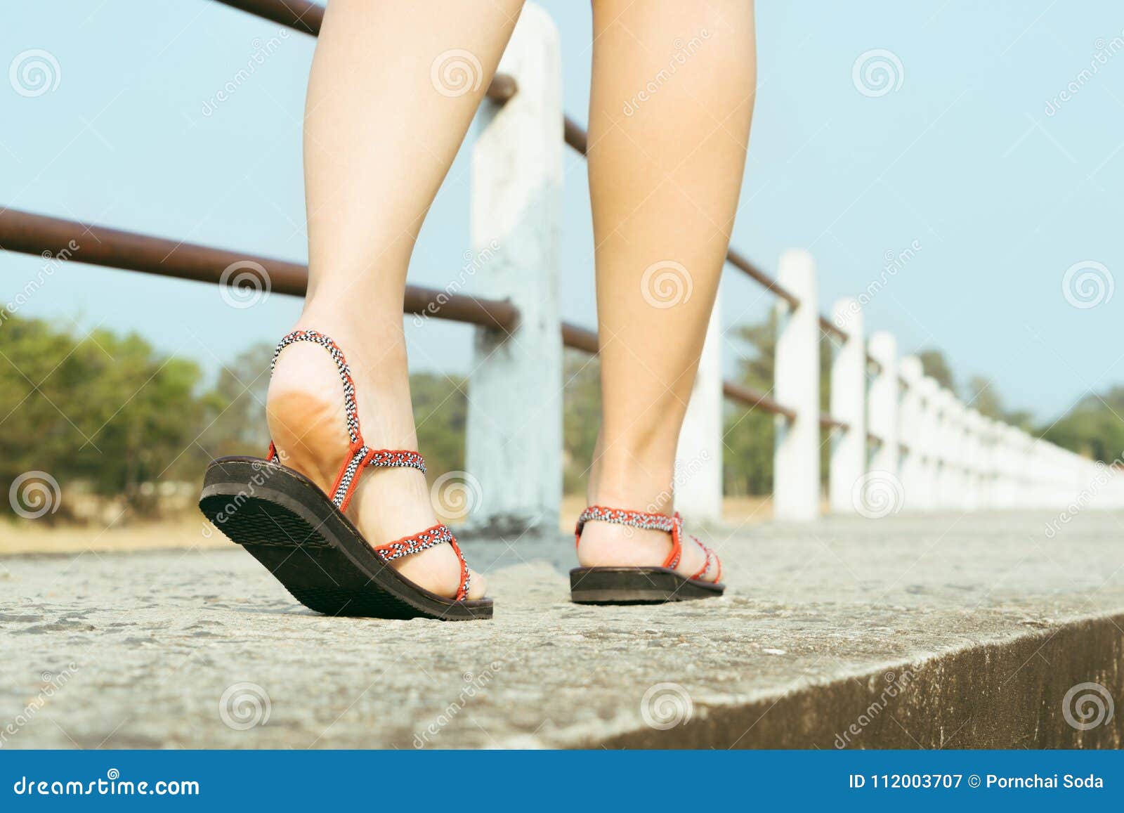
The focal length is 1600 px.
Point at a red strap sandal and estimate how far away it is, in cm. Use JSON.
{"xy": [325, 528], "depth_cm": 96.8}
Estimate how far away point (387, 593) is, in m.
1.001
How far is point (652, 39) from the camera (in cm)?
120.2
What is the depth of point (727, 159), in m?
1.217
